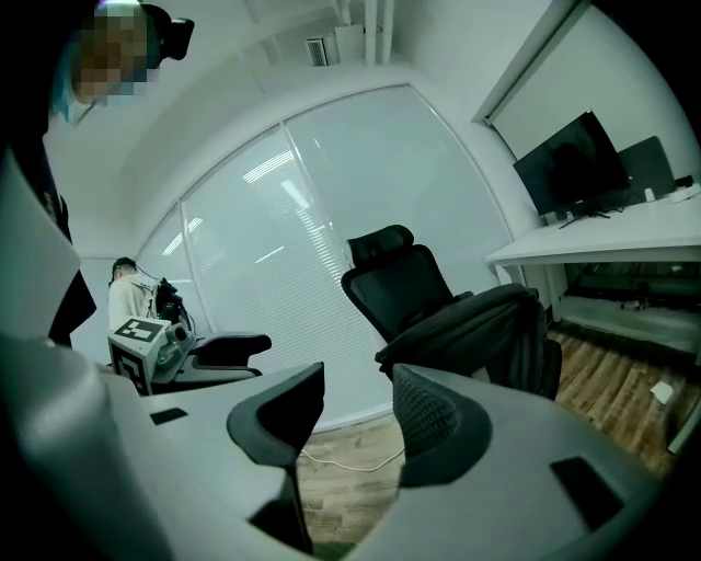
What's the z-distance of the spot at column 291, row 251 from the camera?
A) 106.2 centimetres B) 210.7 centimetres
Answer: A
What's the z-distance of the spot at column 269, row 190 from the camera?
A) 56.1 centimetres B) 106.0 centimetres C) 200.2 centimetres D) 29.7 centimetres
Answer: B
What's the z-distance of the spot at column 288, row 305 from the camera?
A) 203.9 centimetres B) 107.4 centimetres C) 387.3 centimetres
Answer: B
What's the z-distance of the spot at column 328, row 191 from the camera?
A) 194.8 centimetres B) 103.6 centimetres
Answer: B
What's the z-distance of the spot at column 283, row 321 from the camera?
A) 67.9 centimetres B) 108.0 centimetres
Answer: B
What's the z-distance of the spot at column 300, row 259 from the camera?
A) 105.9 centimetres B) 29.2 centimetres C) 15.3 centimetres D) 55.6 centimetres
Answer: A
